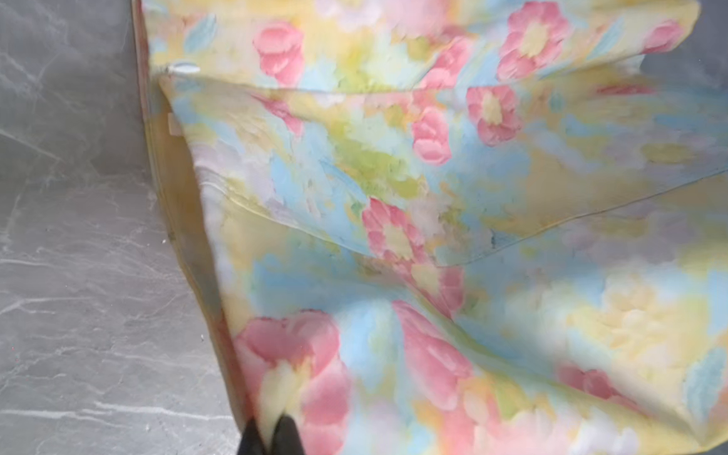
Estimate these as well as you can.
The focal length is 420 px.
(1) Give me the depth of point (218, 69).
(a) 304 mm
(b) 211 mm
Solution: (b)
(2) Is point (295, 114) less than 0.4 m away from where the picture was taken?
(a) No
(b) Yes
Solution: (b)
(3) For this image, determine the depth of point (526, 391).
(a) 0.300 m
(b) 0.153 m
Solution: (b)
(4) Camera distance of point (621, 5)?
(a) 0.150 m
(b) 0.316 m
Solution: (b)
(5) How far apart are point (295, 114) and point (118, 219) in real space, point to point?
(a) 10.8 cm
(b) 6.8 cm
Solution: (a)
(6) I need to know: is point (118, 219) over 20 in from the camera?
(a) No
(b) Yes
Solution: (a)
